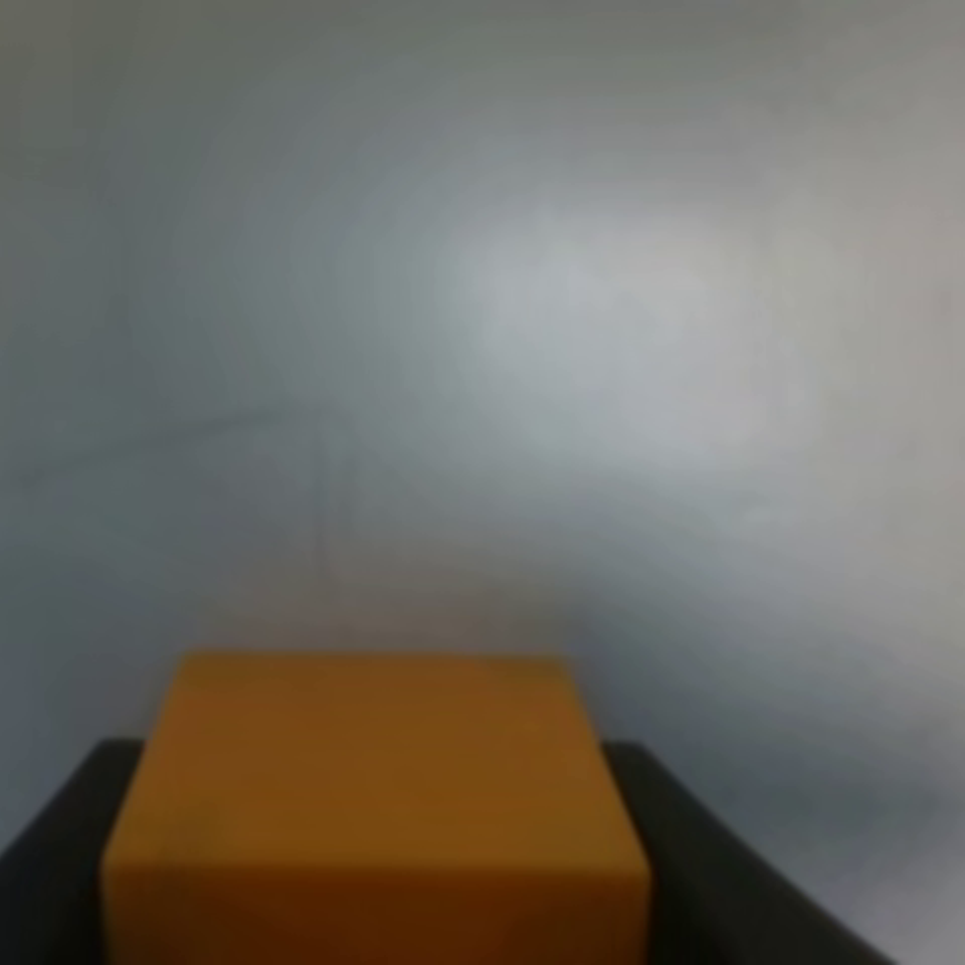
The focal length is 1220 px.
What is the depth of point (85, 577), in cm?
12.8
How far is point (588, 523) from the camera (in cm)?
12.5
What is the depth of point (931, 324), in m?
0.119
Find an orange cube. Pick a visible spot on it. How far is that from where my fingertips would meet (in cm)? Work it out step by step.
Where the fingertips would meet: pixel (373, 787), depth ≈ 12.4 cm
Orange cube: pixel (380, 809), depth ≈ 9.9 cm
Forward = object depth - fingertip depth = 9.9 - 12.4 = -2.5 cm
Right of the fingertips ≈ 0.0 cm
Down from the fingertips ≈ -0.4 cm
Straight-line distance = √(forward² + right² + down²) = √((-2.5)² + 0.0² + (-0.4)²) = 2.5 cm
